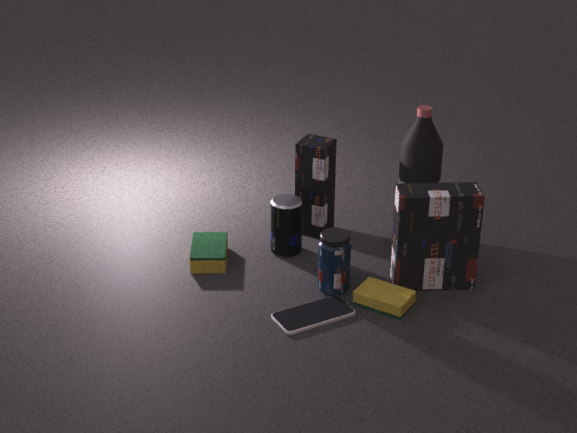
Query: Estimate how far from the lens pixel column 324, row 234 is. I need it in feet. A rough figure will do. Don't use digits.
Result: six feet
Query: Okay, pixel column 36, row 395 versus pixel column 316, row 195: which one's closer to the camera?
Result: pixel column 36, row 395
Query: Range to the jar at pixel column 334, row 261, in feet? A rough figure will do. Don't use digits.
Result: six feet
